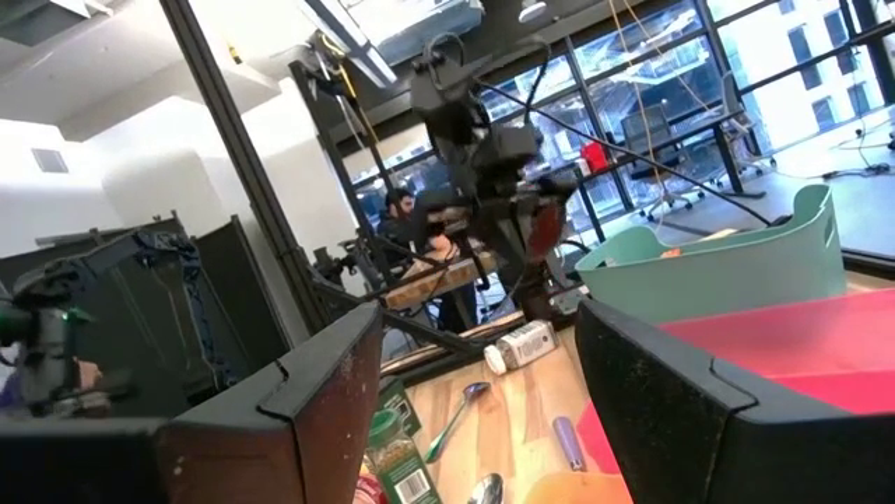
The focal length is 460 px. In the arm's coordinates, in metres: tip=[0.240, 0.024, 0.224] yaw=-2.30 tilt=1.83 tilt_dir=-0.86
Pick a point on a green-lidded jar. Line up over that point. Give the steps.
Green-lidded jar: pixel (396, 464)
Going straight down, the gripper lands: below the picture
Error right in the picture ~ -0.135 m
Error up in the picture ~ 0.294 m
Picture right, in the arm's axes = (cos(yaw), sin(yaw)) = (cos(-2.30), sin(-2.30)) = (-0.666, -0.746)
Picture up, in the arm's axes = (-sin(yaw), cos(yaw)) = (0.746, -0.666)
Move = error right * picture right + error up * picture up = -0.135 * (-0.666, -0.746) + 0.294 * (0.746, -0.666) = (0.309, -0.095) m
New position = tip + move = (0.240, 0.024) + (0.309, -0.095) = (0.549, -0.071) m
Distance to move = sqrt(0.309**2 + (-0.095)**2) = 0.323 m
Already lined up (within 0.02 m)? 0.323 >= 0.02, so no
